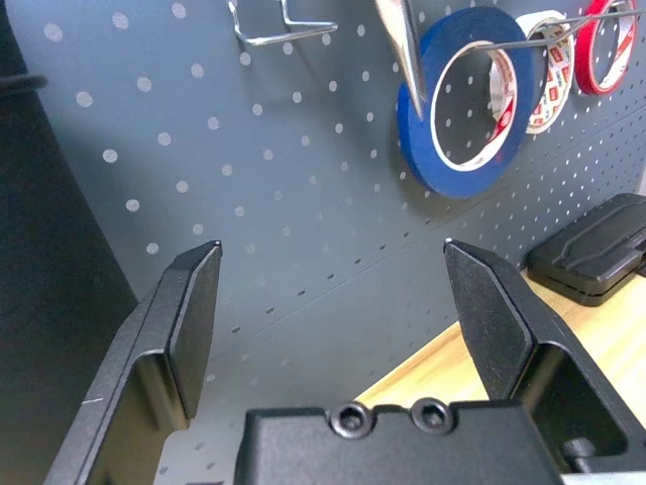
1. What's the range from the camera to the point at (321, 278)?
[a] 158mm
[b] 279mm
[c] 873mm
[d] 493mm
[b] 279mm
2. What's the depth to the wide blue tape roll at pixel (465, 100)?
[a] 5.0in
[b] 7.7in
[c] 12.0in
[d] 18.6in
[c] 12.0in
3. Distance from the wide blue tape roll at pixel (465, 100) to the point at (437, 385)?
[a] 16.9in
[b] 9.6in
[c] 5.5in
[b] 9.6in
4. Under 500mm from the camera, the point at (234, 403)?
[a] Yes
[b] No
[a] Yes
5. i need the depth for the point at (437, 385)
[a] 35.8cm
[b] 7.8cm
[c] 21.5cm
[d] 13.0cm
[a] 35.8cm
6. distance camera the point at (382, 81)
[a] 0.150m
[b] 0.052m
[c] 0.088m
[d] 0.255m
[d] 0.255m
